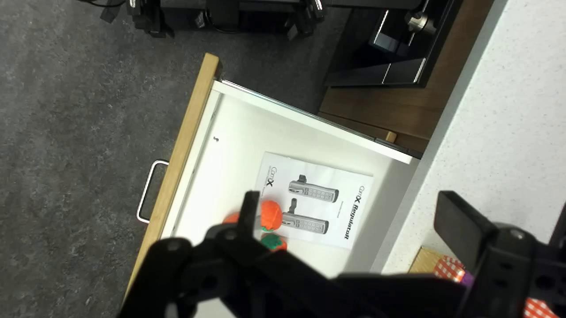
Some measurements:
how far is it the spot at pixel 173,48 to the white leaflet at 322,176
88.7 cm

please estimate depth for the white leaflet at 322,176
59.0 cm

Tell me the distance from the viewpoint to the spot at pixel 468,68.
45.0 cm

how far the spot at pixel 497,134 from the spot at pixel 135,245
133.1 cm

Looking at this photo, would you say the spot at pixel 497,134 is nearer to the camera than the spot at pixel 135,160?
yes

